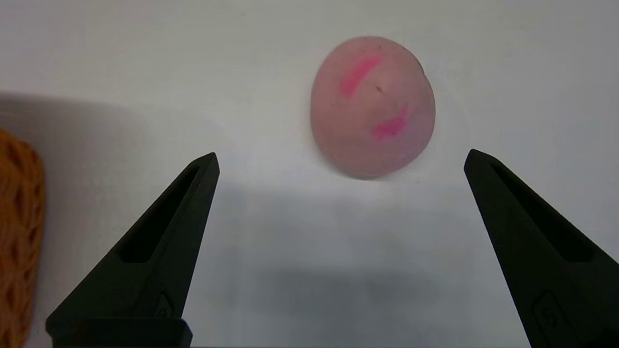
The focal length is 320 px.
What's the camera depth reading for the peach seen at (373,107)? Roughly 137 millimeters
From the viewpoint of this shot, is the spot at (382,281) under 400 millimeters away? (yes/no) Yes
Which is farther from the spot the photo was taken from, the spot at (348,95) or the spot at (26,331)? The spot at (26,331)
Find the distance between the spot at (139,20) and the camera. Roughly 193 millimeters
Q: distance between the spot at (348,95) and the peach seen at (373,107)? Roughly 12 millimeters
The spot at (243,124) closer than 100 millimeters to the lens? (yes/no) No
